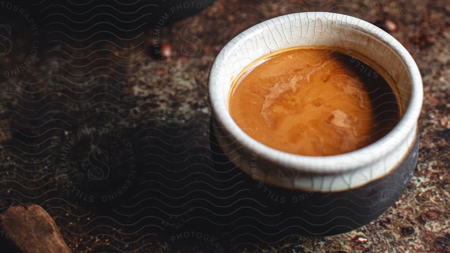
- farther from viewpoint the spot at pixel (383, 9) vs the spot at pixel (328, 96): The spot at pixel (383, 9)
- closer one (the spot at pixel (351, 192), the spot at pixel (157, 100)): The spot at pixel (351, 192)
- distance the glazed ceramic bowl rim near (333, 158) to the spot at pixel (383, 9): 6.5 inches
